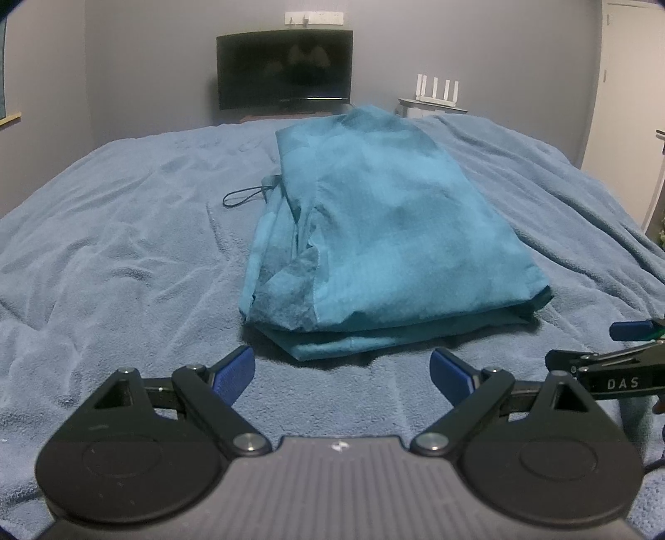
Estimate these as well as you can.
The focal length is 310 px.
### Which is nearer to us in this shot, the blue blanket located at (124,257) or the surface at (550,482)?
The surface at (550,482)

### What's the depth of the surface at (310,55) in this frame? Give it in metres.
Approx. 1.348 m

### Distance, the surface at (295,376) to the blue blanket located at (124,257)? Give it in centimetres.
Approx. 23.8 cm

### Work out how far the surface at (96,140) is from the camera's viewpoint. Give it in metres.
Approx. 1.467 m

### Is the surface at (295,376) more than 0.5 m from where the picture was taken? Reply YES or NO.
NO

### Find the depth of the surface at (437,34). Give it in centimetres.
Approx. 140.5 cm

